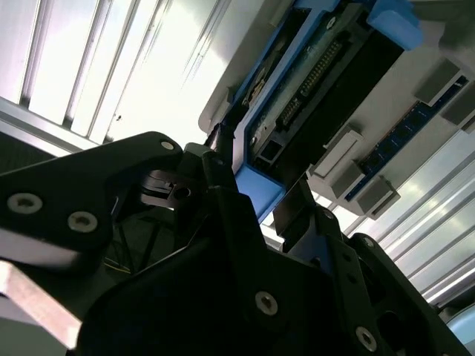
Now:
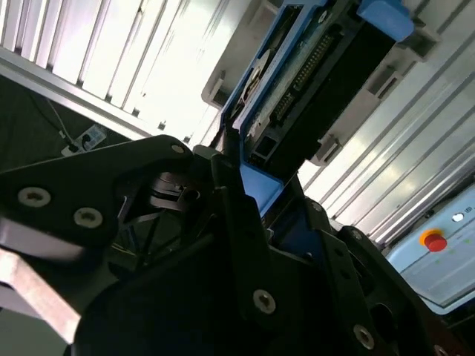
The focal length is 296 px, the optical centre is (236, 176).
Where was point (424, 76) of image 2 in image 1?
out of view
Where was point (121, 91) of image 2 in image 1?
[86, 113]
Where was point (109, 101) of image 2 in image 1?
[69, 128]
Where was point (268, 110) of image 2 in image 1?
moved
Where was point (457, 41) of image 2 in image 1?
out of view
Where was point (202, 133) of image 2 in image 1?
hidden
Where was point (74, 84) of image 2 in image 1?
[17, 102]
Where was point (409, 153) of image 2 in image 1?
out of view
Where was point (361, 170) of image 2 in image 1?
[418, 219]
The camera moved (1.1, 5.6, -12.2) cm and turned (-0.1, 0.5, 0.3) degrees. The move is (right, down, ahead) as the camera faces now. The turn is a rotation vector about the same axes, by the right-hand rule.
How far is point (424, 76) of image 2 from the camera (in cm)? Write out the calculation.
Same point in image 1: out of view, so can't triangulate
Depth ≈ 38.2 cm
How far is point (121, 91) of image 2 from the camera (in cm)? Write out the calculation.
Same point in image 1: (86, 113)
Lens distortion: small
Corrected for the turn = (86, 113) rotated by (0.1, -0.5, -0.3) degrees = (82, 113)
Shift in x = 82 - 121 = -39 px
Pixels from centre = 82 - 236 = -154 px
Depth = (focal length × move right - pixels from centre × move ahead) / shift = (296 × 1.1 - (-154) × (-12.2)) / (-39) = (325.6 - 1878.8) / (-39) = -1553.2 / (-39) = 39.8 cm
